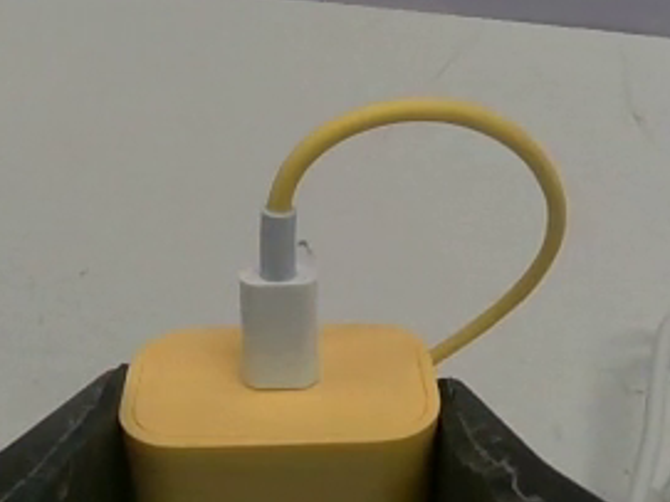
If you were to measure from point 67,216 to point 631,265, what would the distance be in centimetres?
23.3

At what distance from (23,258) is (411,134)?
0.178 m

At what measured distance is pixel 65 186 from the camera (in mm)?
414

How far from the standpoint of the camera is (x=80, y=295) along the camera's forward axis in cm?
37.6

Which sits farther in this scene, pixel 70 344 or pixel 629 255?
pixel 629 255

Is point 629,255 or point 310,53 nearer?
point 629,255

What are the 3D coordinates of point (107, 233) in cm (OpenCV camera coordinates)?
(-9.4, -0.7, 39.8)

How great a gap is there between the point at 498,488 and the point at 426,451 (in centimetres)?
2.5

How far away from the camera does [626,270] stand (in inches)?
15.50

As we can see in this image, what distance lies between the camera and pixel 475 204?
415 mm

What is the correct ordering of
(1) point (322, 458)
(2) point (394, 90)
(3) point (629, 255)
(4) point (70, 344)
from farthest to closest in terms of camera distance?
(2) point (394, 90) > (3) point (629, 255) > (4) point (70, 344) > (1) point (322, 458)

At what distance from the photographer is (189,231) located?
1.314ft

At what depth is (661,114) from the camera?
456mm

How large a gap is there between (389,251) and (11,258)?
0.500 feet

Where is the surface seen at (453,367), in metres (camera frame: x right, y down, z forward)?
(0.044, 0.043, 0.360)

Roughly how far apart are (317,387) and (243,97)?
0.341 m

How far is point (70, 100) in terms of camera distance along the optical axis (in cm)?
45.0

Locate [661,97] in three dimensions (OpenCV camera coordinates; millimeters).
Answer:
(155, -72, 464)

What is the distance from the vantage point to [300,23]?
1.618ft

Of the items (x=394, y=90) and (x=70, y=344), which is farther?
(x=394, y=90)

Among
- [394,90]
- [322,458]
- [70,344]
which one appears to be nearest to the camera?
[322,458]

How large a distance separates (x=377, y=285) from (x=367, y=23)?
0.169m

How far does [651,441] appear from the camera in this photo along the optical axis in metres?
0.337
